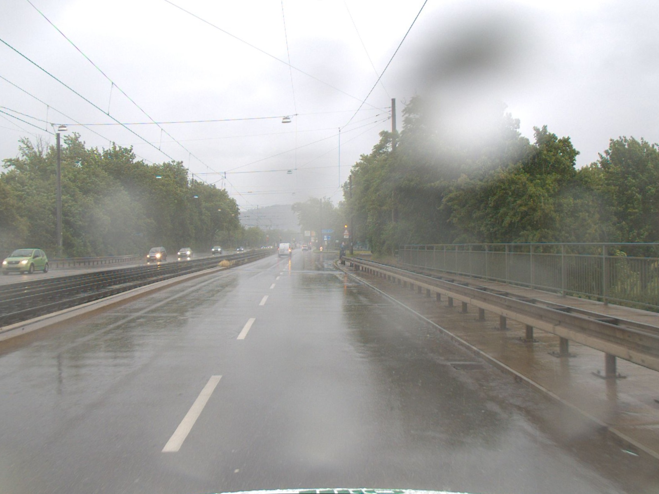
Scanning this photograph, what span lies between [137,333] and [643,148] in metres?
66.6

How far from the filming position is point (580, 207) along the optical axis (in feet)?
124

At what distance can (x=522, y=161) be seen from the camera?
4008 cm

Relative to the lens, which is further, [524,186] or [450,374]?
[524,186]

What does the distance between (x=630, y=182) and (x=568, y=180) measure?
27878 millimetres

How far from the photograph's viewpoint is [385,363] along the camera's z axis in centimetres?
857

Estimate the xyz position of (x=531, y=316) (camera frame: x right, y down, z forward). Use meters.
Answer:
(2.77, 0.91, 9.19)

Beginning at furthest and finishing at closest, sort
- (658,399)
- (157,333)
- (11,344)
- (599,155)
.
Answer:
(599,155), (157,333), (11,344), (658,399)

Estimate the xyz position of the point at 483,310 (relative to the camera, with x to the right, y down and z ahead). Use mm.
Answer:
(2960, 1164, 12872)

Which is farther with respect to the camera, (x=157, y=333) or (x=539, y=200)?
(x=539, y=200)

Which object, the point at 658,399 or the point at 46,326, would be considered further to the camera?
the point at 46,326

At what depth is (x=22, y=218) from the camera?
59.1m

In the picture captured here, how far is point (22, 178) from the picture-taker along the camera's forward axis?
71.8 meters

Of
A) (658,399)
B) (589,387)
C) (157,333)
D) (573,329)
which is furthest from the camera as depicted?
(157,333)

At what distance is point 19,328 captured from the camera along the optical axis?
35.9 feet

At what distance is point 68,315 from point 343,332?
5.47 m

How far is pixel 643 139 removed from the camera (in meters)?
67.3

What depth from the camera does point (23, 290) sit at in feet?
66.9

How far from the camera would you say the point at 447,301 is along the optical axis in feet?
54.0

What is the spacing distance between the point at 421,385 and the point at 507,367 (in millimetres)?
1693

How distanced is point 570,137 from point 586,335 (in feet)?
115

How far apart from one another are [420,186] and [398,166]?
331cm

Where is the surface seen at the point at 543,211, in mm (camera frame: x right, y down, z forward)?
(10925, -1706, 34083)
